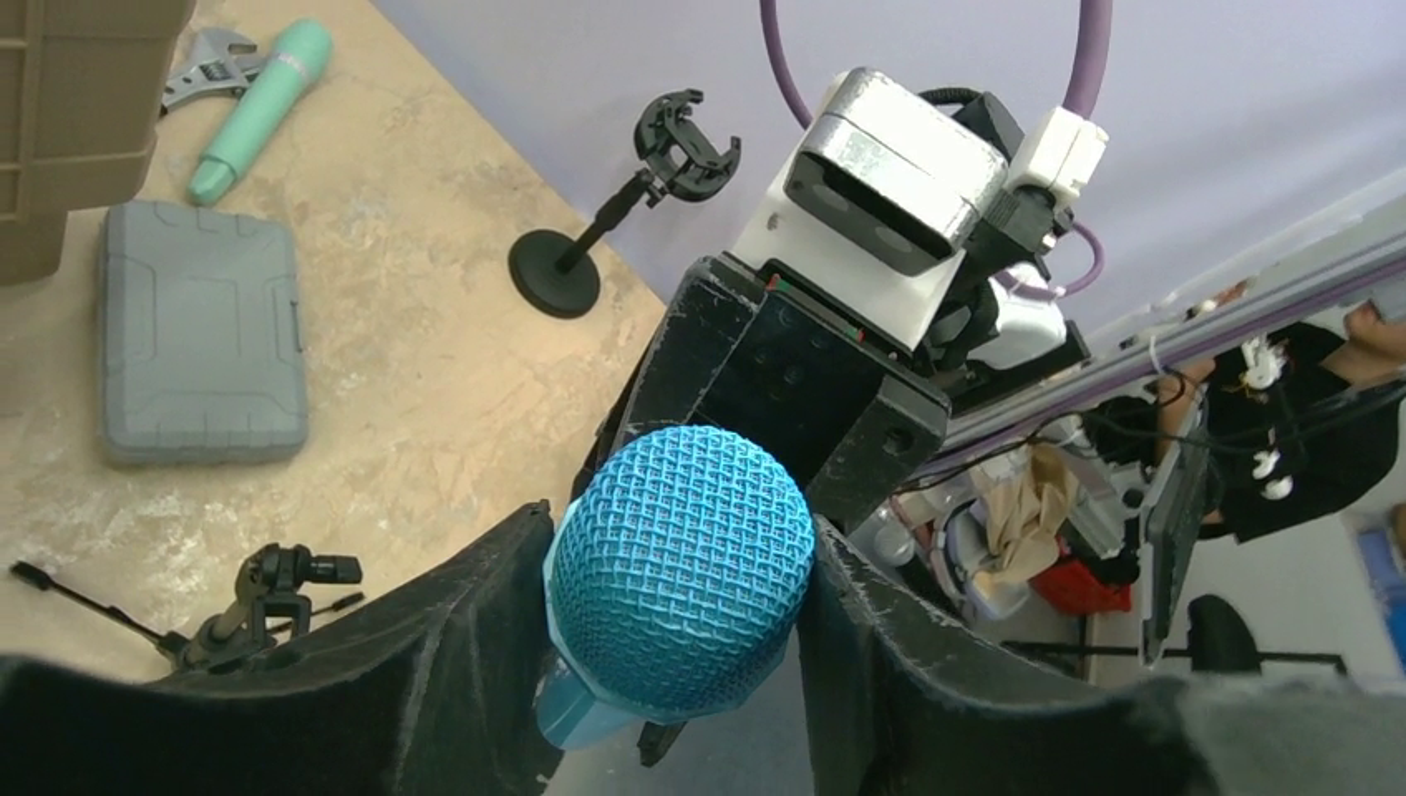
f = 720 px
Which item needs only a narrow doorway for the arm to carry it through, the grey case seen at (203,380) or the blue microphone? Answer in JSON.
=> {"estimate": "the blue microphone"}
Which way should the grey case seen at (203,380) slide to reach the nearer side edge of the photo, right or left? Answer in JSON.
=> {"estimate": "left"}
